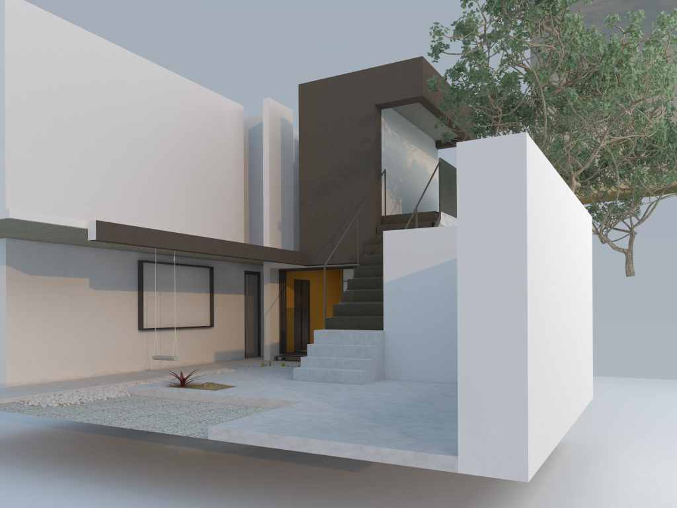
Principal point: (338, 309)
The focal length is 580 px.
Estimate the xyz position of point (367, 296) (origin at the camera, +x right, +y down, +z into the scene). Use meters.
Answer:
(0.49, -0.22, 9.76)

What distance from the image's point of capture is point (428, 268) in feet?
27.9

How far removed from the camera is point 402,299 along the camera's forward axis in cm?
870

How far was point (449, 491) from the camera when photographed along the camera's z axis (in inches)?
229

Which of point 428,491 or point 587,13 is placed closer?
point 428,491

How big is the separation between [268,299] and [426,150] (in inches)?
203

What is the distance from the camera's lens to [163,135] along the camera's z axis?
36.9 feet

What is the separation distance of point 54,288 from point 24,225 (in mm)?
2159

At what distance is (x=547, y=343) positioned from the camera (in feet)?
15.1

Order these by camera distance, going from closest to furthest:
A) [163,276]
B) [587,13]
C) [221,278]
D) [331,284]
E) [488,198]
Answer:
[488,198], [163,276], [221,278], [331,284], [587,13]

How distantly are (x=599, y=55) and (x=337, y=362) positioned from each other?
222 inches

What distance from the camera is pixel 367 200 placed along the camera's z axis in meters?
11.4

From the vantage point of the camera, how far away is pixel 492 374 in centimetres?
405

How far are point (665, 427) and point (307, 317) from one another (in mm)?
8050

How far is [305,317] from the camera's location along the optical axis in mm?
14218

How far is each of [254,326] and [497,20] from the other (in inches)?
336

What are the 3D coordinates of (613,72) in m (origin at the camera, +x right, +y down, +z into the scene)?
(4.29, -3.70, 9.12)

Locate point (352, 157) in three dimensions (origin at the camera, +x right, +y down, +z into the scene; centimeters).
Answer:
(27, -300, 1153)

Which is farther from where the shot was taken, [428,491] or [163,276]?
[163,276]

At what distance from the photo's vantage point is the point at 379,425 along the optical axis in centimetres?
530

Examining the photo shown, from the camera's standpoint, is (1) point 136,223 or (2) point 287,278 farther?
(2) point 287,278

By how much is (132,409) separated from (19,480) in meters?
1.35

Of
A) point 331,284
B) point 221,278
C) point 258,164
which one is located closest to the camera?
point 221,278
